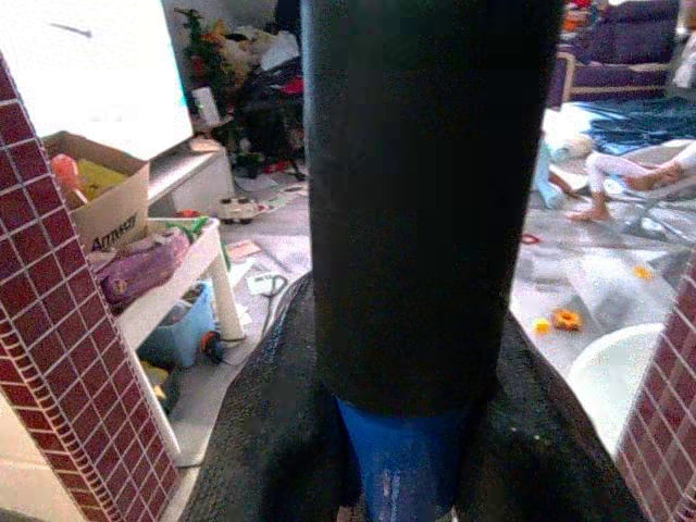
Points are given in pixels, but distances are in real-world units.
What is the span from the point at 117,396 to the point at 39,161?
0.419 m

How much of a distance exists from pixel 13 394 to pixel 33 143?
0.351 m

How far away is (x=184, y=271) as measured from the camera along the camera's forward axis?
1046mm

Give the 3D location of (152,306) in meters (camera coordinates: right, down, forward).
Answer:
(-0.420, 0.110, 0.937)

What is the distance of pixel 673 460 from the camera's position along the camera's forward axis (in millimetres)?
608

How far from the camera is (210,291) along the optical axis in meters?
1.387

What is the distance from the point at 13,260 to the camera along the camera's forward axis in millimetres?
575

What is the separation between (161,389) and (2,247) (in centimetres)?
62.2

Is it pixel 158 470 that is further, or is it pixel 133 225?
pixel 133 225

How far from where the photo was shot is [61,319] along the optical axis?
0.656 metres

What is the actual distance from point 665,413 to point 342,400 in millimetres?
754

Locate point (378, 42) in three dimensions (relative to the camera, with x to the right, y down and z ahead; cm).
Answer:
(0.4, -3.1, 6.6)

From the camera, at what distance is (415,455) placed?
0.061 meters

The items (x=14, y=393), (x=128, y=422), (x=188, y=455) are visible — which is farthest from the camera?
(x=188, y=455)

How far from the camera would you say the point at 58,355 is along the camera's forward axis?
2.132ft

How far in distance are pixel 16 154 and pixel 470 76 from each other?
692mm

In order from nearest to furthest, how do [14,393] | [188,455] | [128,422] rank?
[14,393], [128,422], [188,455]

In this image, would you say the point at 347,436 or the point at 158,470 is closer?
the point at 347,436

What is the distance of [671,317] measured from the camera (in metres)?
0.618

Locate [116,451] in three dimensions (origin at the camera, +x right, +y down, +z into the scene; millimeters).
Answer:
(-413, 350, 779)

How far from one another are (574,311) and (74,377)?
1338 mm

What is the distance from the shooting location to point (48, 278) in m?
0.631

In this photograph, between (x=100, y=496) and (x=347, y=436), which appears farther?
(x=100, y=496)
